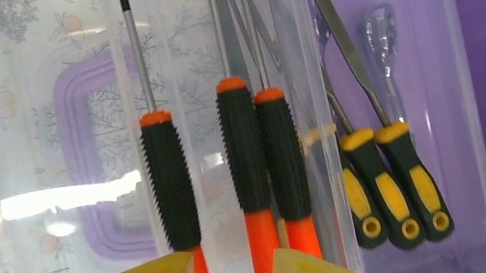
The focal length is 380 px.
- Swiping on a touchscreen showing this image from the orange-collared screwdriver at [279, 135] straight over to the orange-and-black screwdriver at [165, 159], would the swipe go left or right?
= left
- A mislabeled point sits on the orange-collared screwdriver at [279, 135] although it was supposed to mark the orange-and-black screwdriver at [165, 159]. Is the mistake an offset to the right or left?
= right
